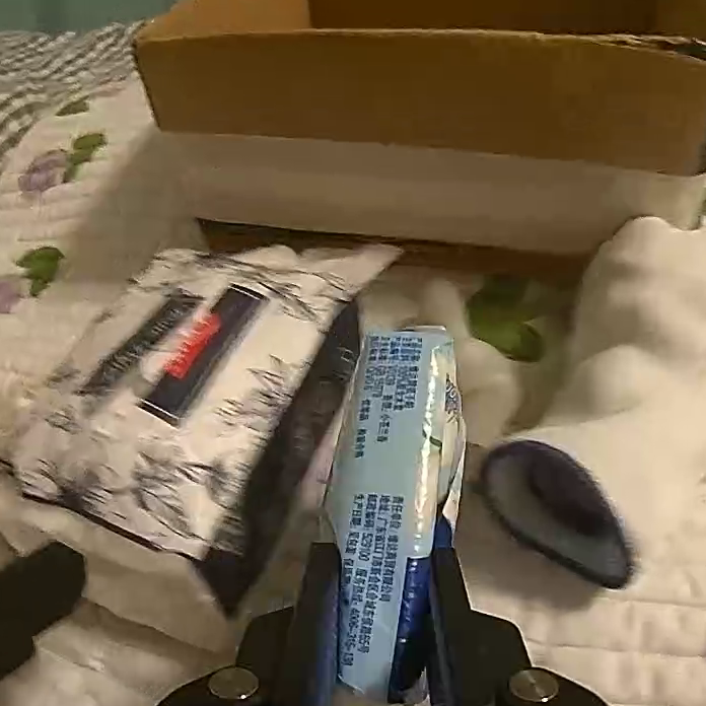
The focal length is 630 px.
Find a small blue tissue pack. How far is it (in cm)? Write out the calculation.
Position in the image: (403, 491)
Edge pixels: (326, 498), (438, 521)
Size in the image = sqrt((438 - 326)^2 + (521 - 498)^2) = 114 px
Actual size: about 2.0 cm
Depth = focal length * actual size / size in the image = 630 * 2.0 / 114 = 11.1 cm
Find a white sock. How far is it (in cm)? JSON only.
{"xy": [644, 351], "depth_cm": 17.2}
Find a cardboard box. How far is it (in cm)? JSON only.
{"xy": [433, 65], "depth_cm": 17.1}
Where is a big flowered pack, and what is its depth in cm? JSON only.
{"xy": [189, 412], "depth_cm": 14.6}
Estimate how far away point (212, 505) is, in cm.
13.3
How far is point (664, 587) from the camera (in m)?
0.16
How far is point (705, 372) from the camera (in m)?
0.17
